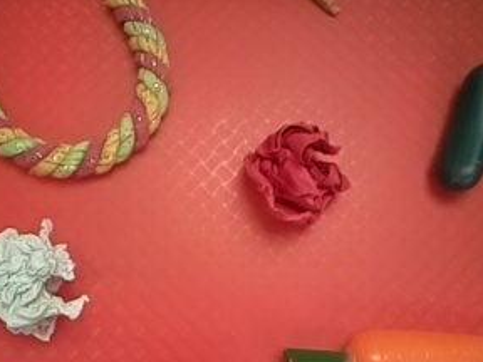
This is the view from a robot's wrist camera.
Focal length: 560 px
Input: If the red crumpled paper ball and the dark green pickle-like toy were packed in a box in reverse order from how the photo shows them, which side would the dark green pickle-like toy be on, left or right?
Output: Left
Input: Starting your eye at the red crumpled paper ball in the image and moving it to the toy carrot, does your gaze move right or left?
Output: Right
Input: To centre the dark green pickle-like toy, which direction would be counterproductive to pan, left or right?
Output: Left
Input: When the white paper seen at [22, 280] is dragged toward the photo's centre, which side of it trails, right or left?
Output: Left
